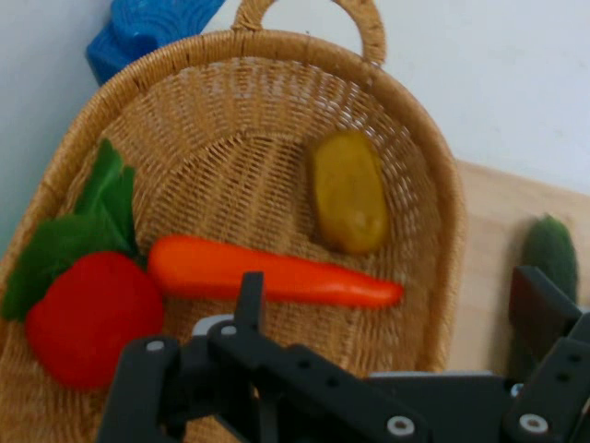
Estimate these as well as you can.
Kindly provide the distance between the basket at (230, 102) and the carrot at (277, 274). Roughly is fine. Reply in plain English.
A straight line from the basket at (230, 102) to the carrot at (277, 274) would be 6 inches long.
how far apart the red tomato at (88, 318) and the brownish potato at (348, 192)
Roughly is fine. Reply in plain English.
As the crow flies, the red tomato at (88, 318) to the brownish potato at (348, 192) is 7 inches.
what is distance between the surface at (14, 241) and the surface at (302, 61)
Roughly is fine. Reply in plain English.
The surface at (302, 61) lies at a distance from the surface at (14, 241) of about 9 inches.
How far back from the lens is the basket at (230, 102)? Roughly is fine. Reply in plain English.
From the viewpoint of this photo, the basket at (230, 102) is 17 inches away.
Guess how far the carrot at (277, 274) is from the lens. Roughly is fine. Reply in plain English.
Relative to the camera, the carrot at (277, 274) sits at a depth of 15 inches.
